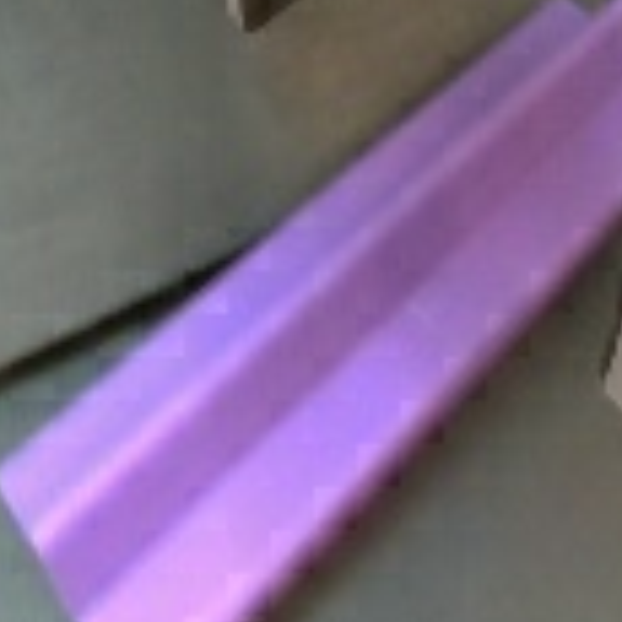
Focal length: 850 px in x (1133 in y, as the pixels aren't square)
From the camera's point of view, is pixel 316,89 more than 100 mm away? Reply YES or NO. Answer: YES
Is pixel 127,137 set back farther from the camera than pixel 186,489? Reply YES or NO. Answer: YES
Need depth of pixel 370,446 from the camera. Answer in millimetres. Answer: 146 mm
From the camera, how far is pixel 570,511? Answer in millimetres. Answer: 168 mm
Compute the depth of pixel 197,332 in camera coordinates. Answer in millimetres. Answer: 153 mm
